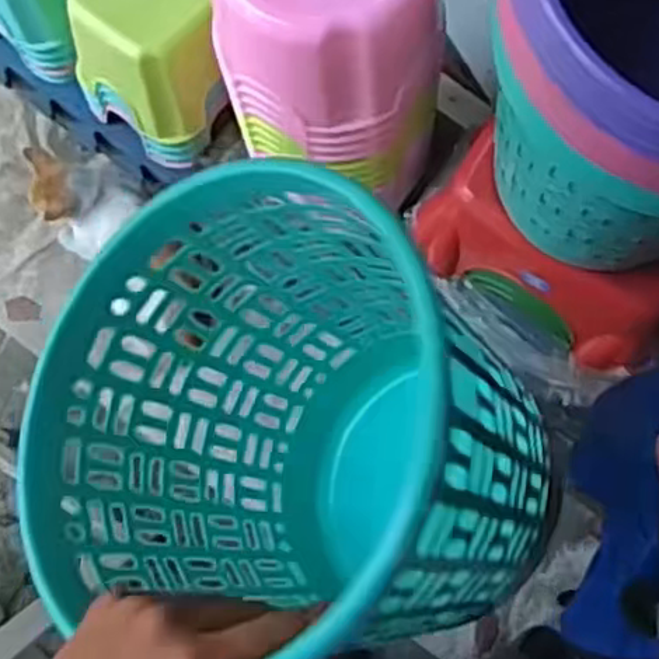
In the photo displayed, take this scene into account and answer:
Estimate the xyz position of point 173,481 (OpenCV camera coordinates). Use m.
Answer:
(-0.098, 0.096, 0.566)

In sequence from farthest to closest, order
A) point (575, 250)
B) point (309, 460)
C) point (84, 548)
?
point (575, 250) > point (309, 460) > point (84, 548)

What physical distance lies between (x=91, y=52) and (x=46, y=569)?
74.0 centimetres

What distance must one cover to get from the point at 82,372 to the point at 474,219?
438mm

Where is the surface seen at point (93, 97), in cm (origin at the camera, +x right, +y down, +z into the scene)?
(-28.5, -27.9, 112.7)

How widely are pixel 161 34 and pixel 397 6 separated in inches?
14.08

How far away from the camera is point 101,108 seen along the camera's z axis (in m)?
1.145

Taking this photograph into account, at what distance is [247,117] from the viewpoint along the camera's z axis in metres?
0.891

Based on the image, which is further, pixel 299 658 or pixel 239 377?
pixel 239 377

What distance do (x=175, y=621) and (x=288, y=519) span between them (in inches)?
10.29

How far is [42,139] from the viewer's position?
1.631 metres

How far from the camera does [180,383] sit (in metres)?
0.574

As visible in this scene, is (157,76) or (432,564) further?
(157,76)

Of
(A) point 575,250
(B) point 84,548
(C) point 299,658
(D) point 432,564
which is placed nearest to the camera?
(C) point 299,658

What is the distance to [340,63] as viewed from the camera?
74.5 centimetres

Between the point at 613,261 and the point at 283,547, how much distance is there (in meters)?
0.352

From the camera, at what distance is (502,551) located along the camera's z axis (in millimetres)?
481

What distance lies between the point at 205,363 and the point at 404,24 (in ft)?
1.100

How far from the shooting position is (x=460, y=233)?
864mm

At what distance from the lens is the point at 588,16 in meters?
0.717

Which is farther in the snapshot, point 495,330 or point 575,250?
point 495,330

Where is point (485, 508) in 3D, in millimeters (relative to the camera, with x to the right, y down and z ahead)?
(77, 88, 441)

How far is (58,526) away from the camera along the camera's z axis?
49.2 centimetres
